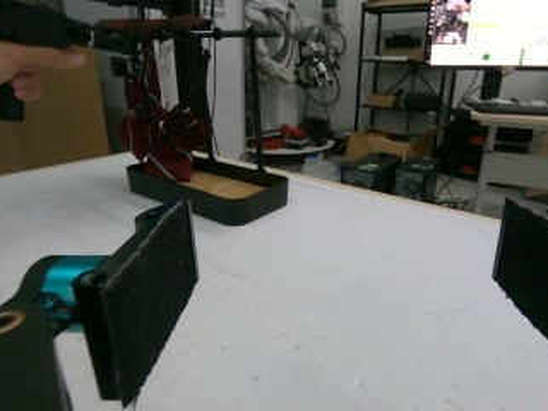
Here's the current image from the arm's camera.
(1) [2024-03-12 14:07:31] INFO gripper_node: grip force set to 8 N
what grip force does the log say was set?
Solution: the grip force was set to 8 N.
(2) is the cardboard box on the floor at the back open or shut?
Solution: the cardboard box is open, with its flaps sticking up.
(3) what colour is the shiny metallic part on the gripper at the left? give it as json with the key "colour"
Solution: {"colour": "blue"}
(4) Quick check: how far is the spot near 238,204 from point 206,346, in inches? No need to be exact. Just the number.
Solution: 7
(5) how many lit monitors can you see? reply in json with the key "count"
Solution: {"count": 1}
